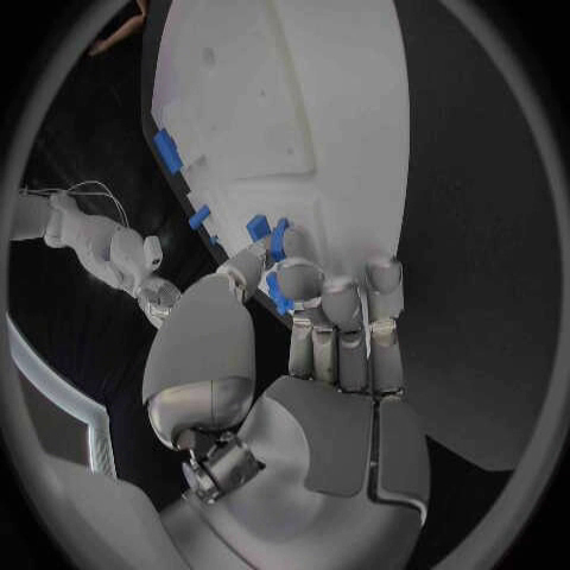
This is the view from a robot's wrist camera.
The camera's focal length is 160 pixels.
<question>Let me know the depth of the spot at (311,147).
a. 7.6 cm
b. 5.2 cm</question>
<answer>a. 7.6 cm</answer>
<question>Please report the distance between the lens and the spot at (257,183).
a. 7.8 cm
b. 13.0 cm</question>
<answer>b. 13.0 cm</answer>
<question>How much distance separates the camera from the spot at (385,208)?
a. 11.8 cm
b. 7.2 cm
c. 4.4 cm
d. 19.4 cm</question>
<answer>b. 7.2 cm</answer>
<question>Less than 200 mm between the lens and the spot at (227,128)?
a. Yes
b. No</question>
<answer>a. Yes</answer>
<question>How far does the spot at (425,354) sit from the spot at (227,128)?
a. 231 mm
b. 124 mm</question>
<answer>a. 231 mm</answer>
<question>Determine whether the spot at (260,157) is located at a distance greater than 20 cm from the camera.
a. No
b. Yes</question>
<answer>a. No</answer>
